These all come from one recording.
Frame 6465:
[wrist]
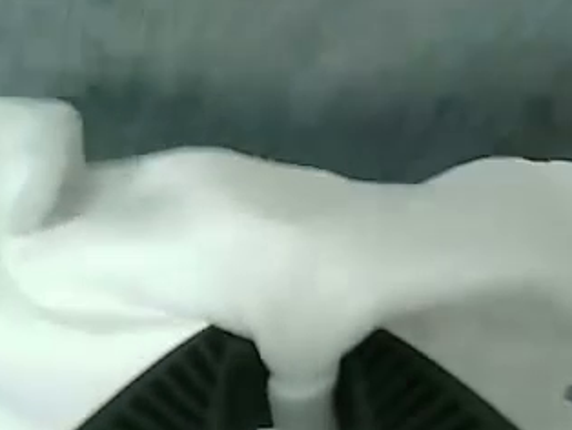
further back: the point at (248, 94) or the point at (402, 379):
The point at (248, 94).
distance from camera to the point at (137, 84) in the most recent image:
29.3 centimetres.
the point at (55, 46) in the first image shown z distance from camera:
30.5 centimetres.
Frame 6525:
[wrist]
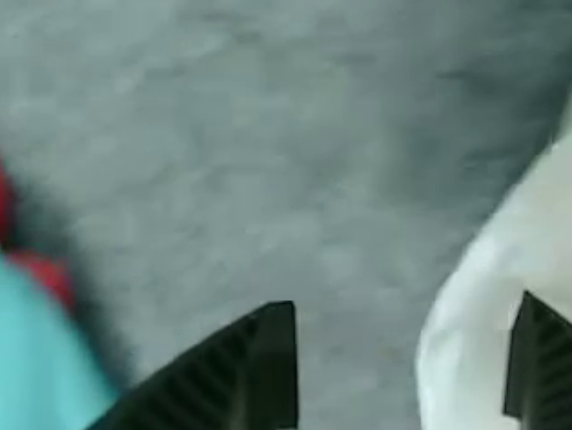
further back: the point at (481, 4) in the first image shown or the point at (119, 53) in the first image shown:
The point at (119, 53) in the first image shown.
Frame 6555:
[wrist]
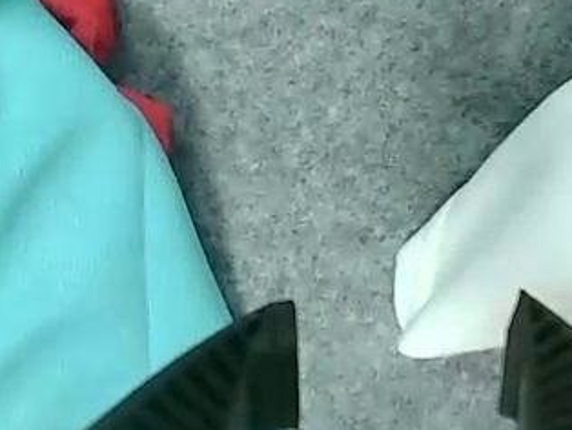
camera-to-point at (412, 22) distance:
17.6 centimetres.
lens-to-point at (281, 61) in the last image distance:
18.2 centimetres.
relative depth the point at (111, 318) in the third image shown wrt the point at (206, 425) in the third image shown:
8.0 centimetres.
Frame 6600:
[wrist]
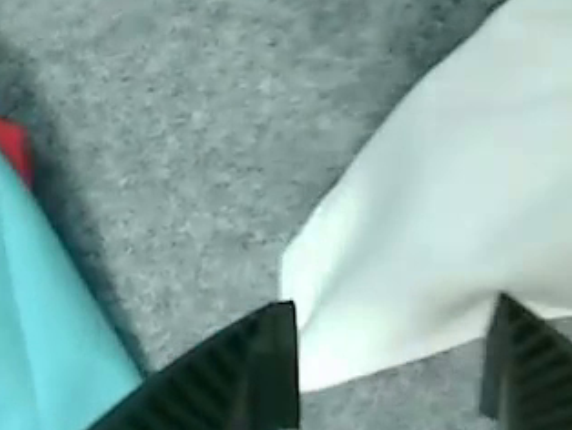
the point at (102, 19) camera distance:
17.3 centimetres.
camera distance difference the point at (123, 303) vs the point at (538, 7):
4.8 centimetres.
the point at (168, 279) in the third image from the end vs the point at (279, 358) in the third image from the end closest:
The point at (279, 358) in the third image from the end.
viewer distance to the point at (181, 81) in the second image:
19.5 centimetres.
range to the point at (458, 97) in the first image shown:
25.6 centimetres.
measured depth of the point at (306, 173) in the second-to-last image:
18.7 centimetres.
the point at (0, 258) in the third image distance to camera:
17.4 centimetres.
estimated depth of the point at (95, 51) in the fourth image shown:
17.5 centimetres.
